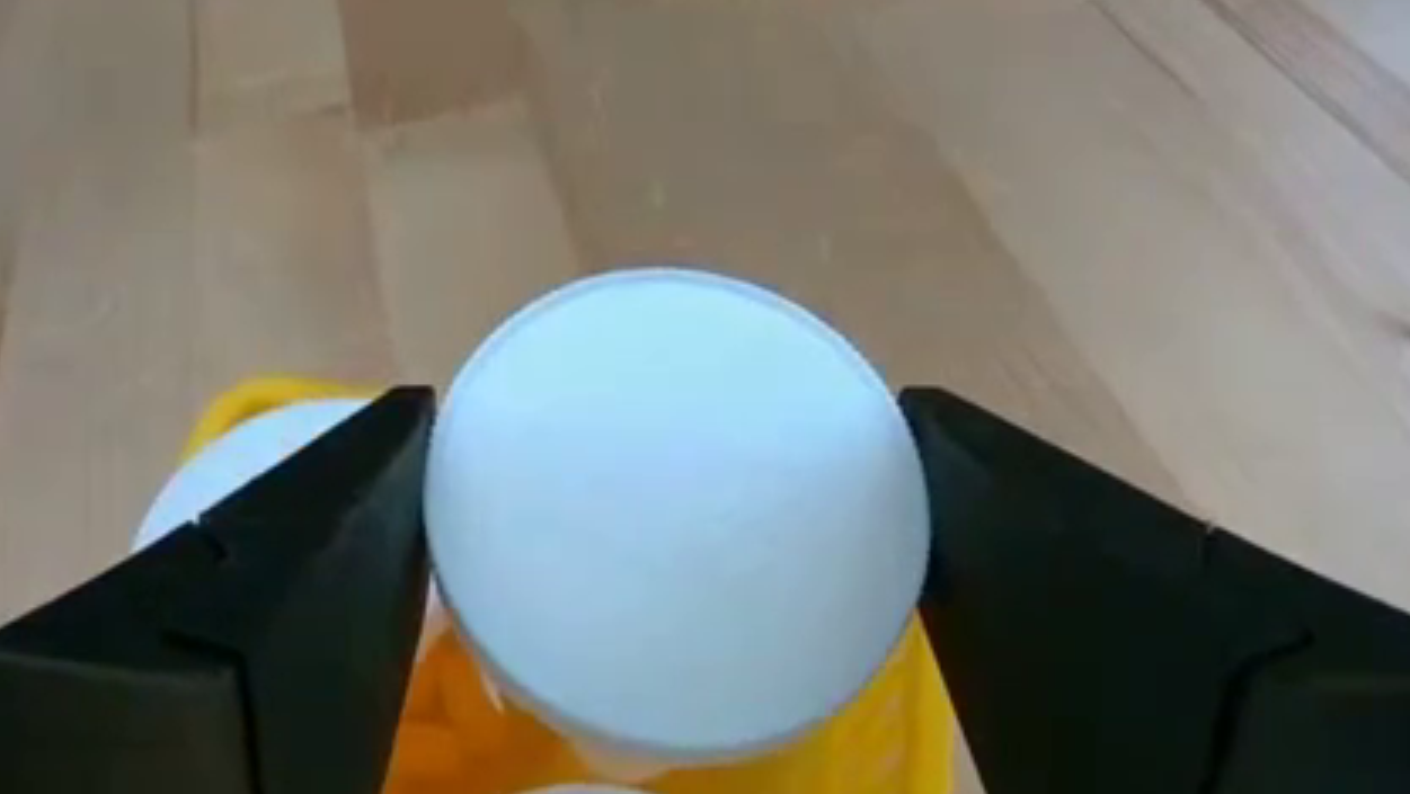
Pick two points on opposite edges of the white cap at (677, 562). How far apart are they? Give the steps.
True size ≈ 4.1 cm
Edge pixels: (677, 271), (677, 761)
Size in the image = 761 - 271 = 490 px
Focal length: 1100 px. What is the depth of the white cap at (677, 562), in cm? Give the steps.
Distance = focal length × true size / size in the image = 1100 × 4.1 / 490 = 9.2 cm
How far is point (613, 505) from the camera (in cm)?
8.6
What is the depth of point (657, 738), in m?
0.077
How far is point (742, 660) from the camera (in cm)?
8.0
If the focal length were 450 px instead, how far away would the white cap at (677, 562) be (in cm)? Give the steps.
Distance = focal length × true size / size in the image = 450 × 4.1 / 490 = 3.8 cm
